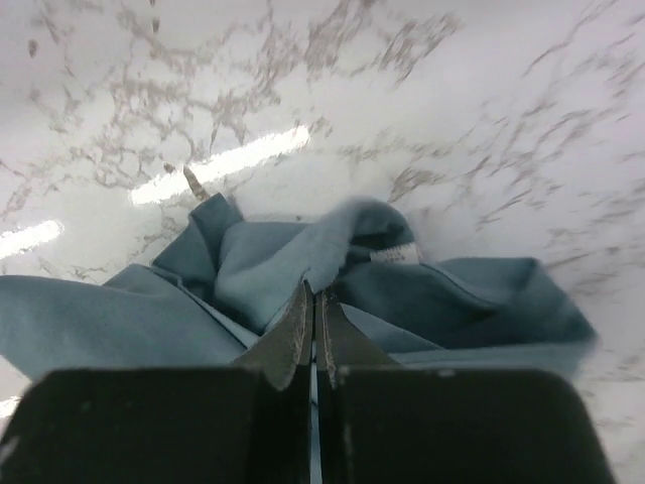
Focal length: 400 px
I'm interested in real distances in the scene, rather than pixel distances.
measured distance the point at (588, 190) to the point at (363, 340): 0.201m
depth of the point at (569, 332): 0.208m
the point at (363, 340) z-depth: 0.095m
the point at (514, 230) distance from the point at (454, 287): 0.057m
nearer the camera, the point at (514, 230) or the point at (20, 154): The point at (514, 230)
